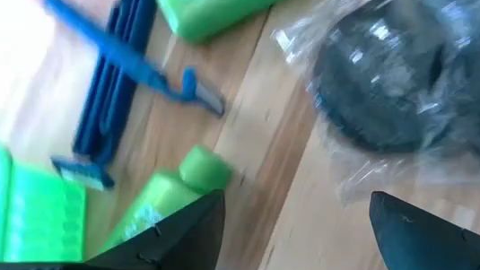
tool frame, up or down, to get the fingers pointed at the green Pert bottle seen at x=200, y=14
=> Up.
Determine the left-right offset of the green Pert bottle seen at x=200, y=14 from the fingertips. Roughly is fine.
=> Left: 5 centimetres.
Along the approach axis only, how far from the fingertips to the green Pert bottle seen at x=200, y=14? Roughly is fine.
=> 6 centimetres.
